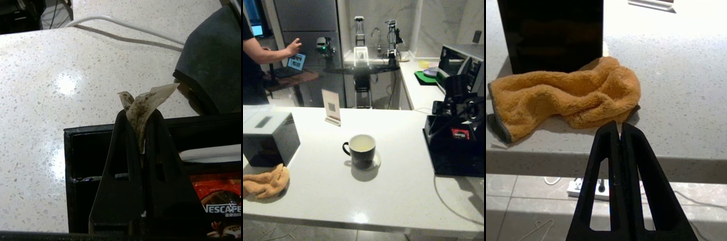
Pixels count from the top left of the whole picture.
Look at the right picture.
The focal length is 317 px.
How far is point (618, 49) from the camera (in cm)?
52.8
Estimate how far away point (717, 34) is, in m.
0.568
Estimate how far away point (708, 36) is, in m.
0.562
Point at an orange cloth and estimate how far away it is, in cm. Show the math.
Location: (564, 95)
Endpoints: (493, 112), (639, 85)
Size in pixels = √((639 - 493)² + (112 - 85)²) = 148 px
Real size ≈ 17.1 cm
Distance = focal length · real size / size in pixels = 317 · 17.1 / 148 = 36.6 cm
